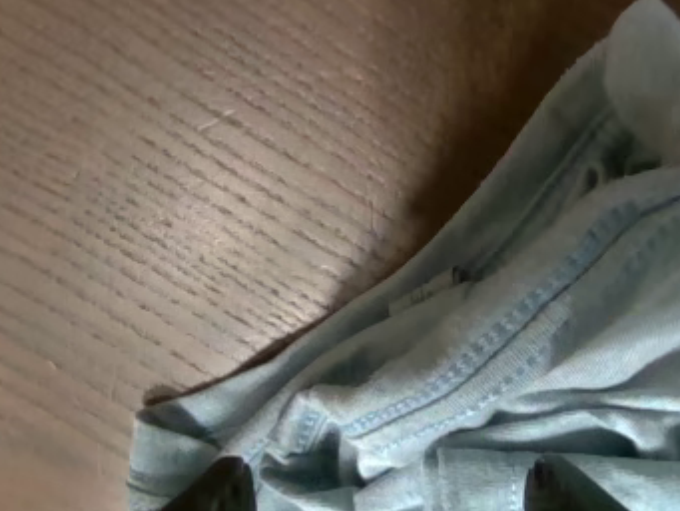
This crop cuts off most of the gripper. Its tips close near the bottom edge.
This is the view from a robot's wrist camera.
Check the distance from my fingertips to the cloth at pixel [649, 332]. [cm] Round it.
Roughly 6 cm.
